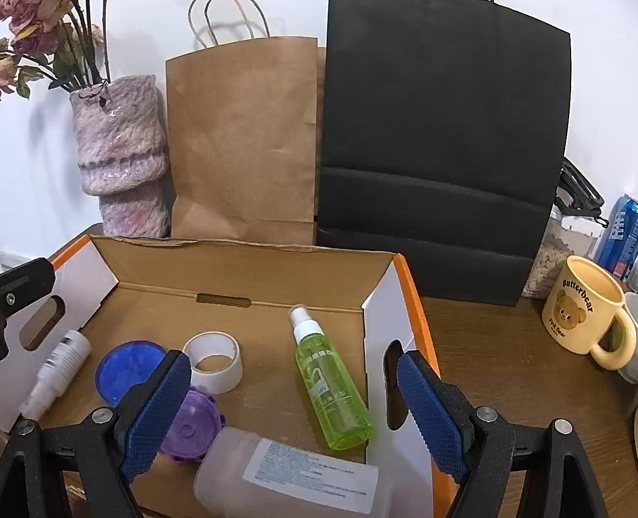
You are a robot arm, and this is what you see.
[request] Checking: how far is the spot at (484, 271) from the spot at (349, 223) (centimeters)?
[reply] 15.7
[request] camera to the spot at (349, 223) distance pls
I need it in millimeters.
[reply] 296
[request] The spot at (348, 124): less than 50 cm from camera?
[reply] yes
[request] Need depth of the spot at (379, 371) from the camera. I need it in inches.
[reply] 8.0
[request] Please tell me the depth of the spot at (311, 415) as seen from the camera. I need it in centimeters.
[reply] 19.1
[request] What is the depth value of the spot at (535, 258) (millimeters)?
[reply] 277
